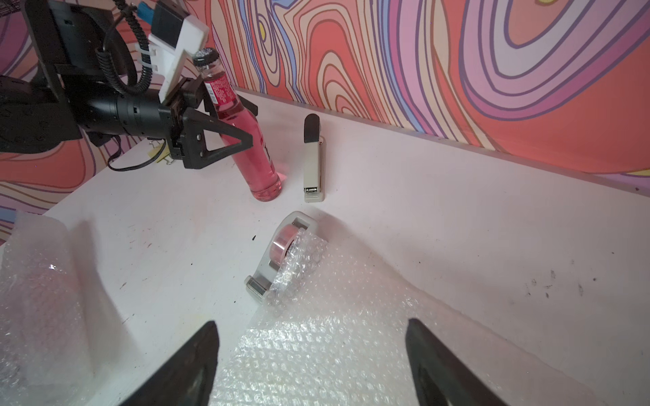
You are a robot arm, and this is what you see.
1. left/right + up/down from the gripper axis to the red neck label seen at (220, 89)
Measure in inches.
left by 4.7, up by 3.1
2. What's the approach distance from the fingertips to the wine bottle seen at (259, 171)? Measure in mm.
264
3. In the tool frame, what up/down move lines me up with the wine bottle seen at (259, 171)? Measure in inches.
down by 1.0
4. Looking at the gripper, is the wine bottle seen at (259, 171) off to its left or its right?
left
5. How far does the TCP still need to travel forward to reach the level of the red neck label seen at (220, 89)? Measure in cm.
24.1
